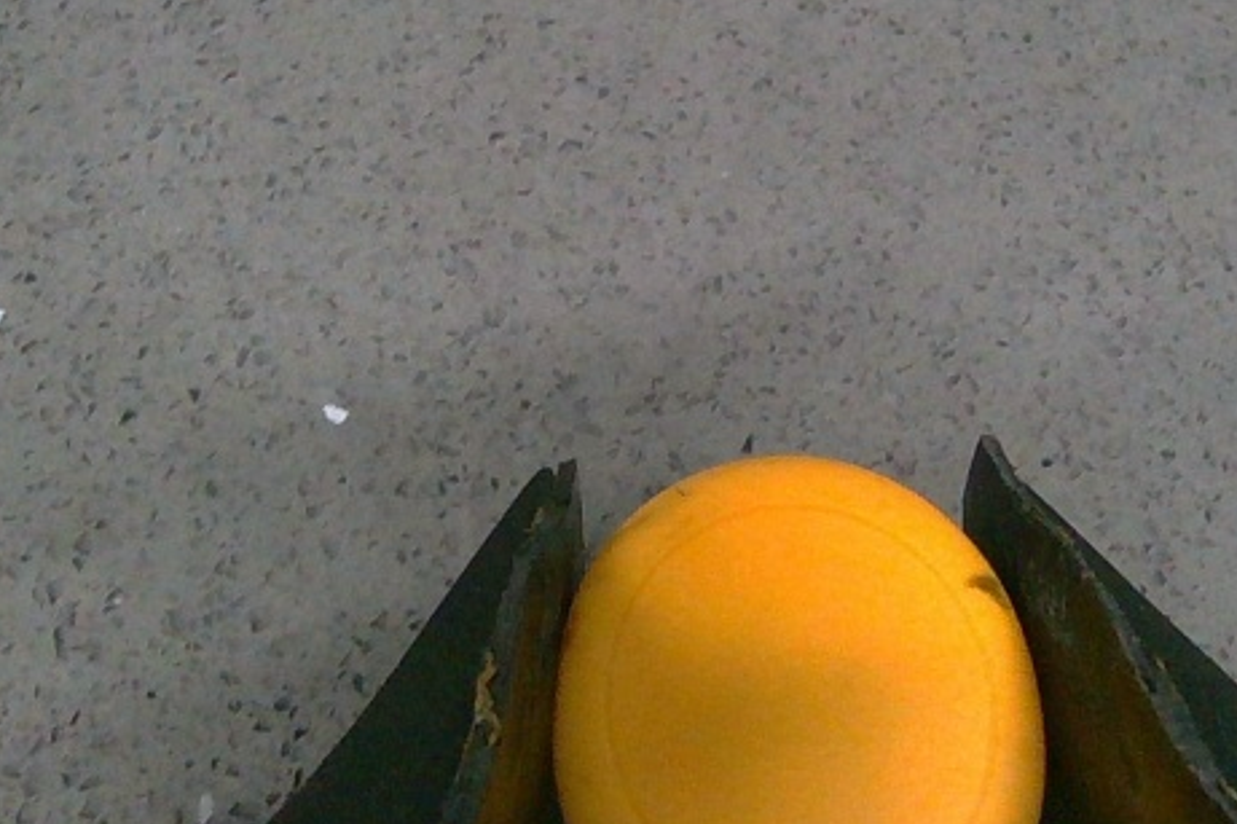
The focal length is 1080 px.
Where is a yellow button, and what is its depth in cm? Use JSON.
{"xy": [798, 693], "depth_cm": 7.6}
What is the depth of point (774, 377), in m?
0.188
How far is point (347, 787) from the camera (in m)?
0.063
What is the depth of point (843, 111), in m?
0.222
